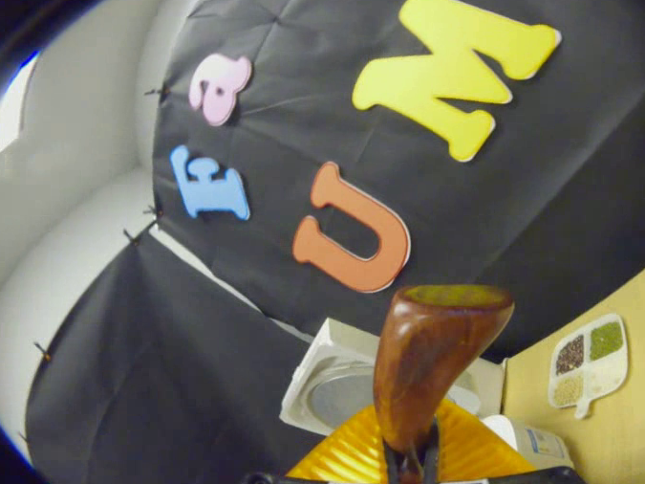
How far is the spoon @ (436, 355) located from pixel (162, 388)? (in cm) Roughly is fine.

Roughly 106 centimeters.

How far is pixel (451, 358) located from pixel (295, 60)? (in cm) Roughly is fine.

Roughly 71 centimeters.

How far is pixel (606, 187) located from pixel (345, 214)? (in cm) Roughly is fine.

Roughly 53 centimeters.

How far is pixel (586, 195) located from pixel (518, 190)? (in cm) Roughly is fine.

Roughly 12 centimeters.

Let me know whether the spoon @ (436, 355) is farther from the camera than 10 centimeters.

No

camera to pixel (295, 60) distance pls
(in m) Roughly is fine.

I'd say 0.56 meters.

